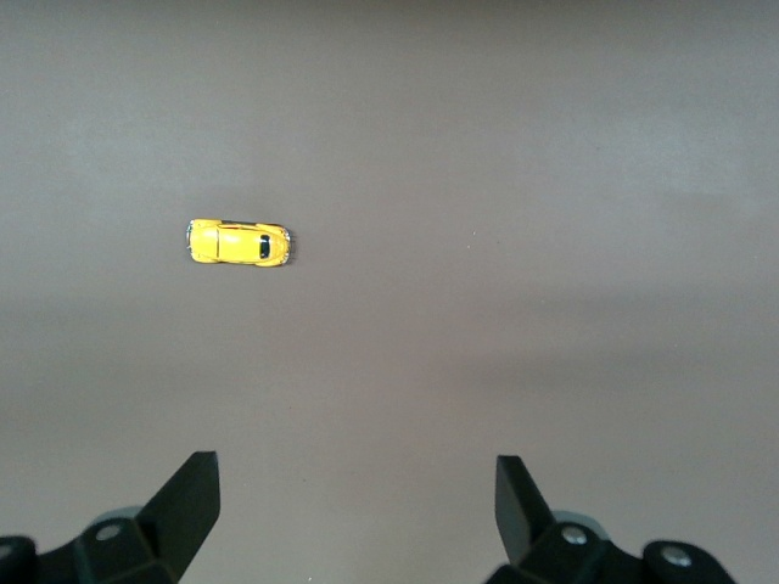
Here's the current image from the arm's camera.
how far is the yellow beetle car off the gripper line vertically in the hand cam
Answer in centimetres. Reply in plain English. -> In the wrist camera image, the vertical offset of the yellow beetle car from the gripper's pointing line is 7.7 centimetres up.
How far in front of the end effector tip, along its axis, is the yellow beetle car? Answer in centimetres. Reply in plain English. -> The remaining forward travel before the fingers are even with the yellow beetle car is 34.5 centimetres.
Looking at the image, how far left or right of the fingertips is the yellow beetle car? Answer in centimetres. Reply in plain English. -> To line the gripper up with the yellow beetle car, it needs to move 17.3 centimetres left.
